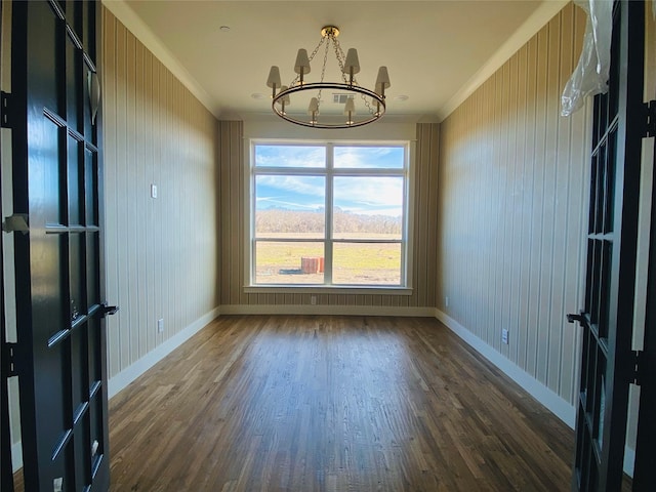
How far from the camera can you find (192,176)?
3.93m

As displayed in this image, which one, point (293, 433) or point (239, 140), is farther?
point (239, 140)

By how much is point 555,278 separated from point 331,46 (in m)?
2.61

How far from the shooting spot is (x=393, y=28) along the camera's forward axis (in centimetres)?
270

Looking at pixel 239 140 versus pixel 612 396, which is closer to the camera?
pixel 612 396

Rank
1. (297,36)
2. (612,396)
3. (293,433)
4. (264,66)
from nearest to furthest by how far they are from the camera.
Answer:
1. (612,396)
2. (293,433)
3. (297,36)
4. (264,66)

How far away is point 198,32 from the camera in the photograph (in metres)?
2.77

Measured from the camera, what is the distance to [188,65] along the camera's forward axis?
3344mm

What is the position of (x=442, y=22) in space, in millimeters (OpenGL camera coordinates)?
(890, 1744, -2615)

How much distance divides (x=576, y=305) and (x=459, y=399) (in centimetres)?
102

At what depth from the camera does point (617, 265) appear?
3.09 ft

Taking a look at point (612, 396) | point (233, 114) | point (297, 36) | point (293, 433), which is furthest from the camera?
point (233, 114)

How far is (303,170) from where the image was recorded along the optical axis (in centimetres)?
496

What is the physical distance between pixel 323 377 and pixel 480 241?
212 centimetres

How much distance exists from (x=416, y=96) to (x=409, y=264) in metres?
2.26

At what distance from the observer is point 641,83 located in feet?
2.92

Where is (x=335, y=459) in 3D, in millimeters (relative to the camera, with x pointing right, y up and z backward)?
(41, -1136, -1785)

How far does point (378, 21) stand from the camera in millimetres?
2605

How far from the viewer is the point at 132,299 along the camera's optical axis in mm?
2707

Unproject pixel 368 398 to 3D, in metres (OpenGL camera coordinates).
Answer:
(0.30, -1.11, -2.46)

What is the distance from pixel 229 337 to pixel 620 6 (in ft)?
12.8

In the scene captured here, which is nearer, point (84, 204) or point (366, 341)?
point (84, 204)

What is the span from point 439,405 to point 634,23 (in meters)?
2.26
